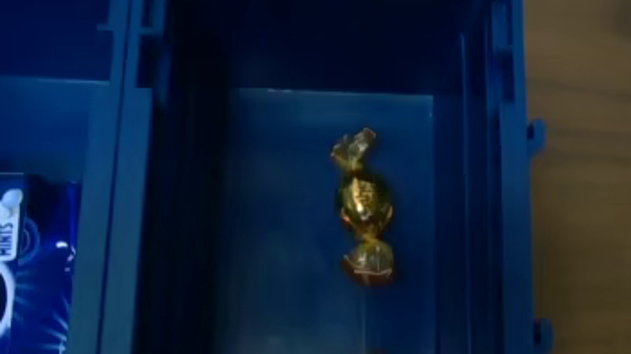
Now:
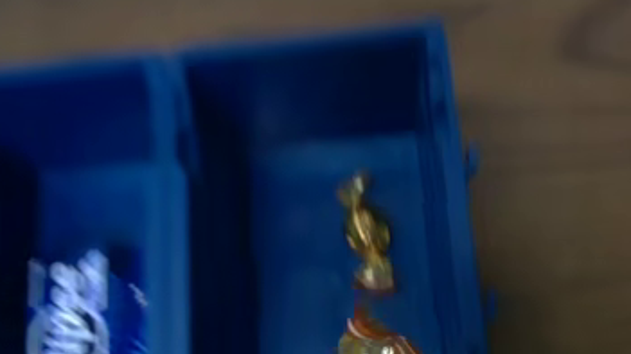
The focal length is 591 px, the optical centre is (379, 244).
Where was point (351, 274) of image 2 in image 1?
[339, 254]
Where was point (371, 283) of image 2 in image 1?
[363, 268]
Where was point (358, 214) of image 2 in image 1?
[358, 183]
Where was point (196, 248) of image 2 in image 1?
[152, 205]
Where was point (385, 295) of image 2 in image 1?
[380, 285]
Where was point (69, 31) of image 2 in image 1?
out of view
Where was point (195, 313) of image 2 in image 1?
[141, 294]
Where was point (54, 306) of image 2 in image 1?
out of view
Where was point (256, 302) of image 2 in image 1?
[216, 275]
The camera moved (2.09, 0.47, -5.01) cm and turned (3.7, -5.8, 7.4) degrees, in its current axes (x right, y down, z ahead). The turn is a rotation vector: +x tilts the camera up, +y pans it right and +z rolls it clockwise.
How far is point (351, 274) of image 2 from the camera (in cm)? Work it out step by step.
In image 1: (339, 254)
Lens distortion: small
With the camera's turn undone = (339, 254) rotated by (-3.7, 5.8, -7.4) degrees = (403, 293)
Disparity in x = 403 - 351 = 52 px
Pixels from centre = 403 - 379 = 24 px
Depth = (focal length * move right - pixels from centre * move ahead) / disparity = (591 * 2.09 - 24 * (-5.01)) / 52 = (1235.19 - (-120.24)) / 52 = 1355.43 / 52 = 26.1 cm
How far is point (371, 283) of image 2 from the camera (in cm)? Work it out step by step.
In image 1: (363, 268)
Lens distortion: small
With the camera's turn undone = (363, 268) rotated by (-3.7, 5.8, -7.4) degrees = (429, 304)
Disparity in x = 429 - 371 = 58 px
Pixels from centre = 429 - 379 = 50 px
Depth = (focal length * move right - pixels from centre * move ahead) / disparity = (591 * 2.09 - 50 * (-5.01)) / 58 = (1235.19 - (-250.5)) / 58 = 1485.69 / 58 = 25.6 cm
